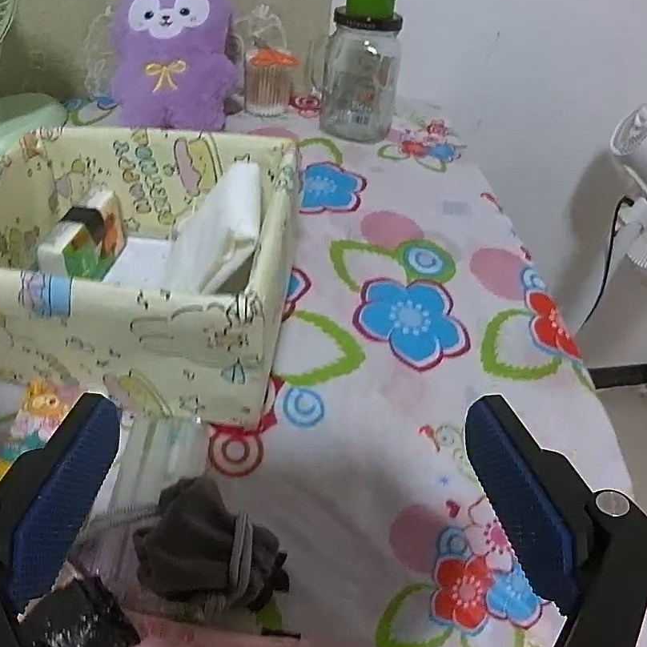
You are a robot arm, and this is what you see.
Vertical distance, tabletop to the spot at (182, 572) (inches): 1.6
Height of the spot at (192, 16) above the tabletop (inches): 4.8
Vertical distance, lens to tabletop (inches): 9.2
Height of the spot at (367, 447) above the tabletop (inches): 0.0
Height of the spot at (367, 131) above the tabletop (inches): 0.6
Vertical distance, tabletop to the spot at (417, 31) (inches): 3.9
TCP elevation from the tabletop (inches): 4.8
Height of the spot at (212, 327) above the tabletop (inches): 3.3
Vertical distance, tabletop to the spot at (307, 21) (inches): 3.9
